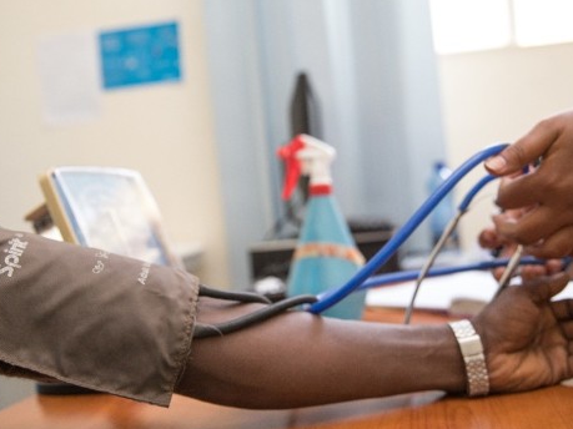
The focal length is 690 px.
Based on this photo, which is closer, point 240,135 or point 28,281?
point 28,281

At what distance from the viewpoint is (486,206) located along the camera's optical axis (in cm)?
188

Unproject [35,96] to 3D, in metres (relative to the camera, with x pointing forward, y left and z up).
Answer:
(2.24, 0.81, 0.38)

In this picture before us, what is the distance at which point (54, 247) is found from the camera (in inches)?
21.6

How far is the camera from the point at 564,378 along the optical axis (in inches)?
24.4

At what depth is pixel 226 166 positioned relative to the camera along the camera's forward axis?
199 cm

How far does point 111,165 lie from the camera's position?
2208mm

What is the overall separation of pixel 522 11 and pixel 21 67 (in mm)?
1549

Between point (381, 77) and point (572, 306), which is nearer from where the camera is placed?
point (572, 306)

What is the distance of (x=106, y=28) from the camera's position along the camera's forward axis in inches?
85.0

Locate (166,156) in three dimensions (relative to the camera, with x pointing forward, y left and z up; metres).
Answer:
(2.14, 0.37, 0.18)

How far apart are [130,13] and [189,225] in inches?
26.8

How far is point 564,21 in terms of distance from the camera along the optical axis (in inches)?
72.7

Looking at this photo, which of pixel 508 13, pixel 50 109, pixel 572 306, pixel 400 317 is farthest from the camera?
pixel 50 109

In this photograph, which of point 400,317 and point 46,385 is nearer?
point 46,385

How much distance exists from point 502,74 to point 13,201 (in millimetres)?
1570

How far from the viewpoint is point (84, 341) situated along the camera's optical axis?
513 millimetres

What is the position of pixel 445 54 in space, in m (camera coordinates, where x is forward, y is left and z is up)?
(1.92, -0.44, 0.45)

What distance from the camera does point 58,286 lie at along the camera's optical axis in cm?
52

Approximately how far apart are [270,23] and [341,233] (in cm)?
115

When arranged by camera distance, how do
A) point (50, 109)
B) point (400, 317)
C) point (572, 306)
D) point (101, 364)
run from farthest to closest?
point (50, 109) → point (400, 317) → point (572, 306) → point (101, 364)

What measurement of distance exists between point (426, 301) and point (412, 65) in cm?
98

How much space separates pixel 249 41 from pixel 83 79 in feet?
1.90
